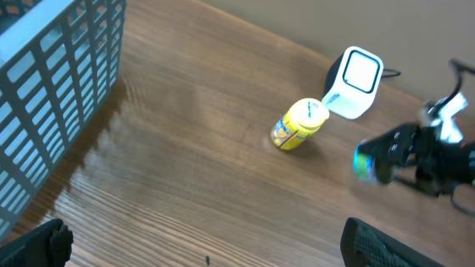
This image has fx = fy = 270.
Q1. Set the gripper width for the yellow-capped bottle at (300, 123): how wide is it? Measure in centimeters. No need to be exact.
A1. 5 cm

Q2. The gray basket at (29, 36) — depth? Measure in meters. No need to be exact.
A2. 0.18 m

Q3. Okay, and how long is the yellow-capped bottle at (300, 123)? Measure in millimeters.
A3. 107 mm

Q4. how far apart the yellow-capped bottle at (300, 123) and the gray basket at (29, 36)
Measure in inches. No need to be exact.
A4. 15 in

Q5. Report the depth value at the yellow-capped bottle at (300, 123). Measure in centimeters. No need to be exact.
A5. 43 cm

